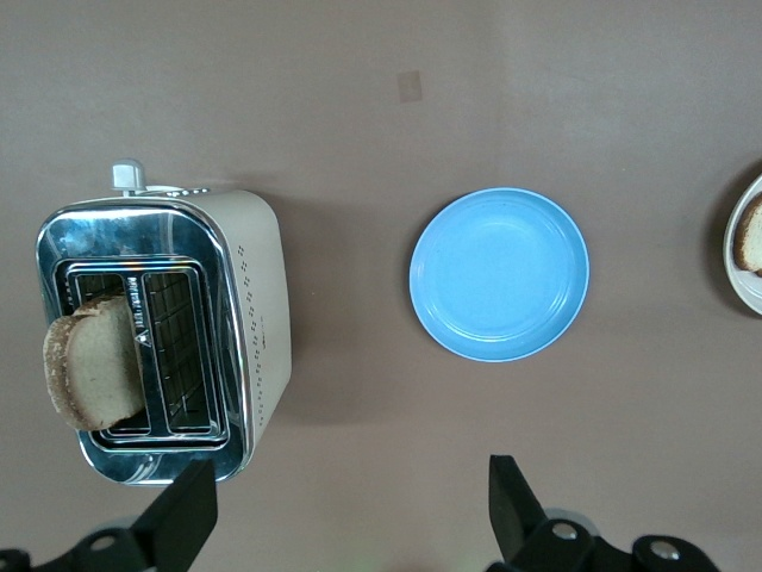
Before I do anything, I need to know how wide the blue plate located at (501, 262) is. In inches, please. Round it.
approx. 8 inches
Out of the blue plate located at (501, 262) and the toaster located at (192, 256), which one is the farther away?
the blue plate
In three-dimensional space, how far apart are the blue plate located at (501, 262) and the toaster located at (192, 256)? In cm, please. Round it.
approx. 33 centimeters
